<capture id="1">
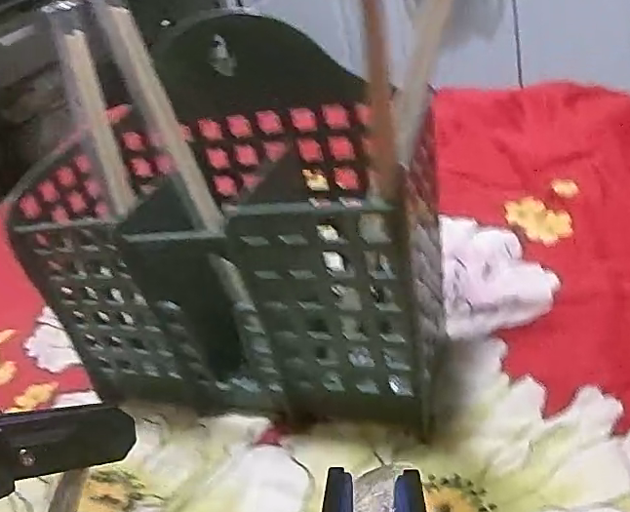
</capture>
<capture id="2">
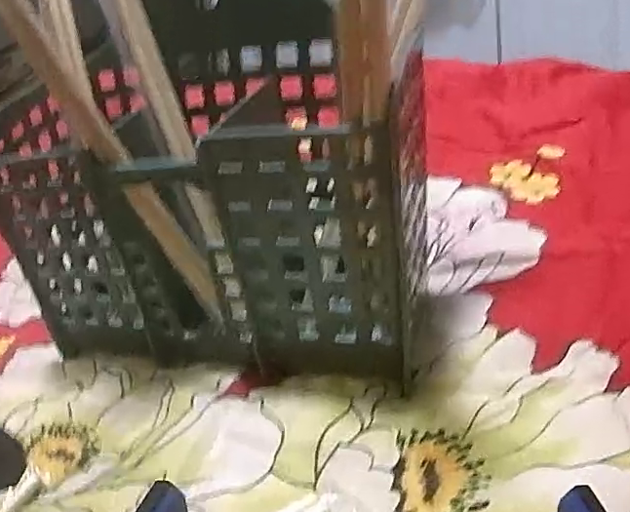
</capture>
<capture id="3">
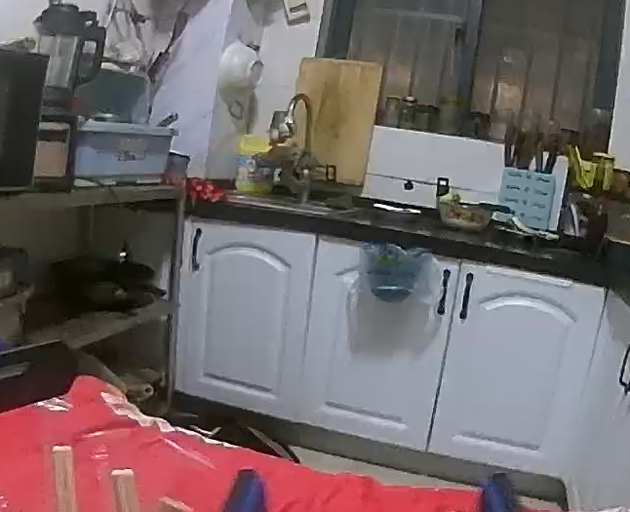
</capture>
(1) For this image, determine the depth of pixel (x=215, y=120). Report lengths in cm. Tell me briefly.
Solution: Around 208.2 centimeters.
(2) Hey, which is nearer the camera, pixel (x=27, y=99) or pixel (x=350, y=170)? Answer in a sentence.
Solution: That's pixel (x=27, y=99).
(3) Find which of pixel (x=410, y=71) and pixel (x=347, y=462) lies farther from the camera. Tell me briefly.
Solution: Pixel (x=410, y=71), I'd say.
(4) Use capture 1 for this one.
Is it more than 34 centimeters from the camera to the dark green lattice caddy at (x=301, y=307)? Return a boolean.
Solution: false
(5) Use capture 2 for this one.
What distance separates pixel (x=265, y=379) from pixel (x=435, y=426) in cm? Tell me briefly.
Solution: ~7.4 centimeters
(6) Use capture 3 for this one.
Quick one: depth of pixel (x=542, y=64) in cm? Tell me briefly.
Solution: 207.1 centimeters.
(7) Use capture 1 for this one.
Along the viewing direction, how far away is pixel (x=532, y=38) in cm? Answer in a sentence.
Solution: I'd say 147.0 centimeters.
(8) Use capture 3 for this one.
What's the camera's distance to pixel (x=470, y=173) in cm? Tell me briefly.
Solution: Close to 208.3 centimeters.
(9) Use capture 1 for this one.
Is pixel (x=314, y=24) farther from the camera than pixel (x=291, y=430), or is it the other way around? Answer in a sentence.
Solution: The farther one is pixel (x=314, y=24).
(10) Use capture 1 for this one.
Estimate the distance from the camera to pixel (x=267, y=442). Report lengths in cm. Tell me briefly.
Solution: Approximately 24.5 centimeters.
